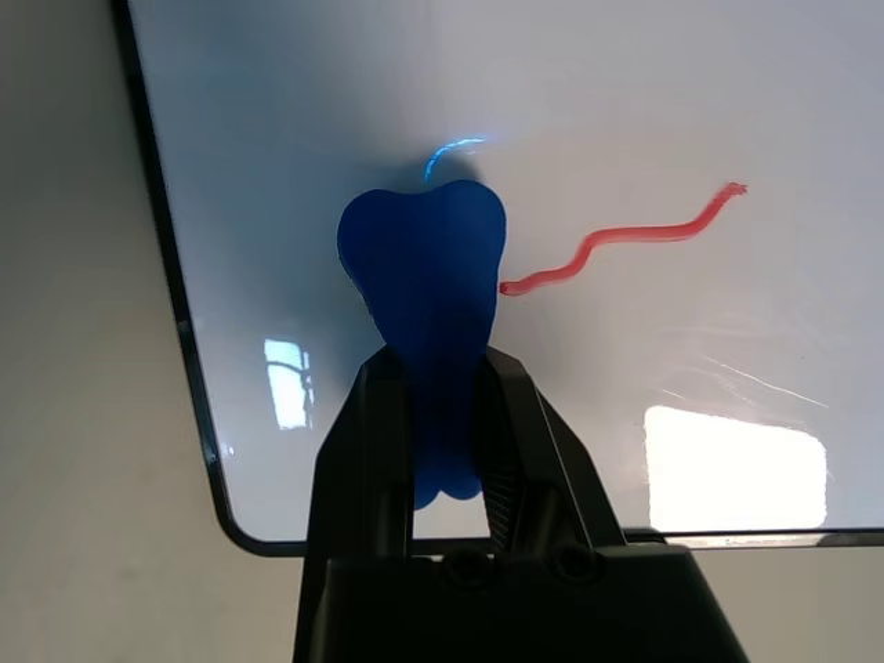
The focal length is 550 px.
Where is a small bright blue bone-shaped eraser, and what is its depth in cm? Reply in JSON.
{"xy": [421, 254], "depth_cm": 12.5}
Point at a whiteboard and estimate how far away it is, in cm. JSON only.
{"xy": [710, 362], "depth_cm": 16.2}
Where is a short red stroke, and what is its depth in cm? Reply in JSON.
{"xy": [640, 234], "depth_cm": 15.0}
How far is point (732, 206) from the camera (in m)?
0.148
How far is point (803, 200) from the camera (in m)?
0.148
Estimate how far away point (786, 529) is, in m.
0.180
